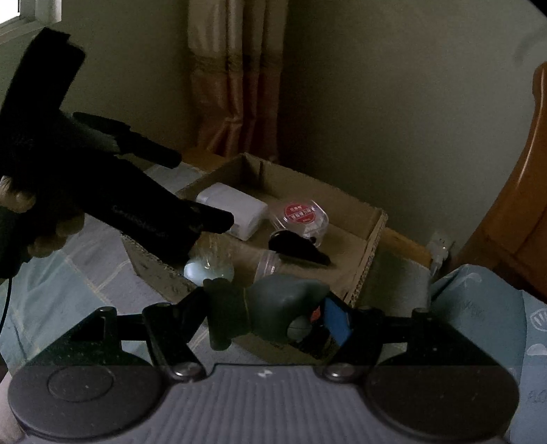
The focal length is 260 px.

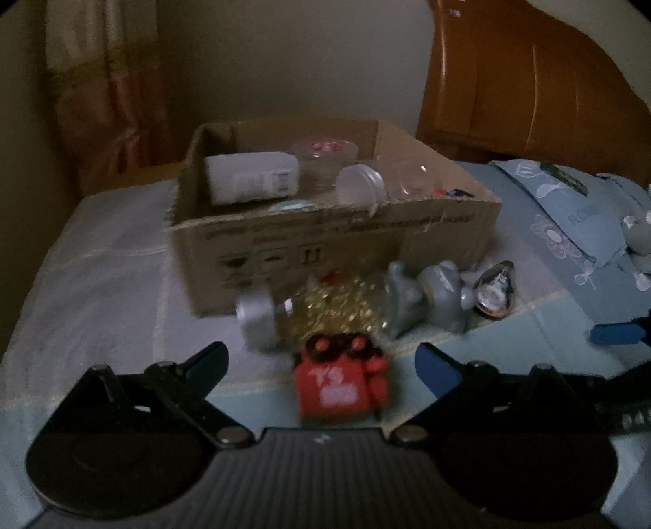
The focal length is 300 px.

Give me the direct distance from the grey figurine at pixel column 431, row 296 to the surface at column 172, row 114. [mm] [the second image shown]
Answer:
As the crow flies, the grey figurine at pixel column 431, row 296 to the surface at column 172, row 114 is 836 millimetres.
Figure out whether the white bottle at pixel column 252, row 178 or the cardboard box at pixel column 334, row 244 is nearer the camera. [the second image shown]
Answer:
In the depth comparison of the cardboard box at pixel column 334, row 244 and the white bottle at pixel column 252, row 178, the closer one is the cardboard box.
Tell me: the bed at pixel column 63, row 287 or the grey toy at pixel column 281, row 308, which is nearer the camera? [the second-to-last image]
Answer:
Looking at the bed at pixel column 63, row 287 and the grey toy at pixel column 281, row 308, the camera sits closer to the grey toy.
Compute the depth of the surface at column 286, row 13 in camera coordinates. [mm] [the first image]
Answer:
Measured from the camera, the surface at column 286, row 13 is 520 millimetres away.
